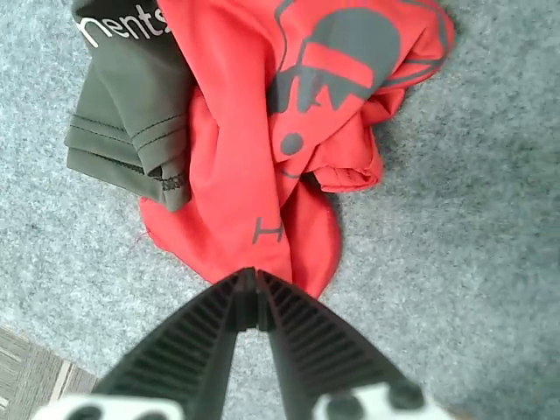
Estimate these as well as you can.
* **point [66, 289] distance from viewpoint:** 0.27 m.
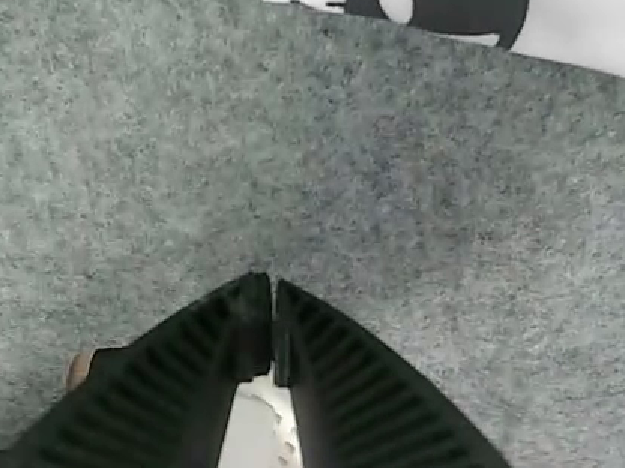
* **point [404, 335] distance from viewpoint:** 0.24 m.
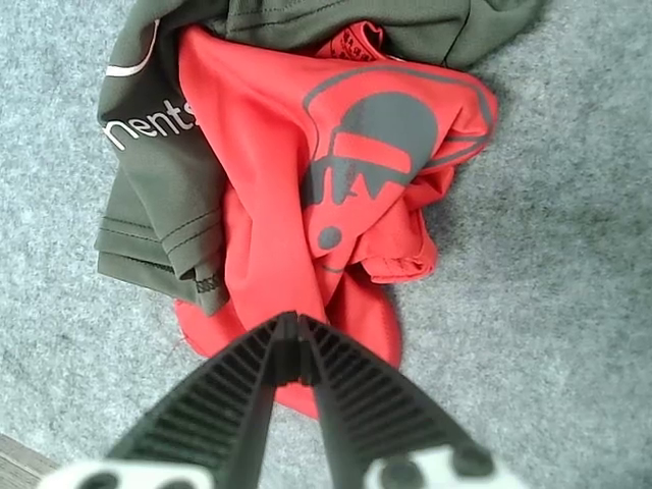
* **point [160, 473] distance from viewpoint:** 0.07 m.
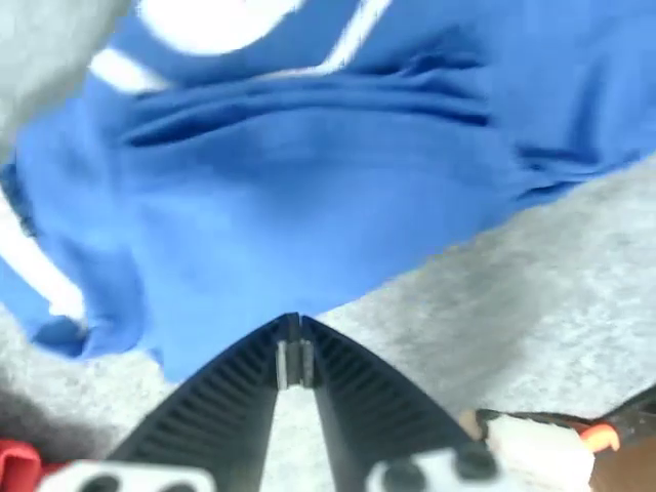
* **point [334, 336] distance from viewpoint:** 0.12 m.
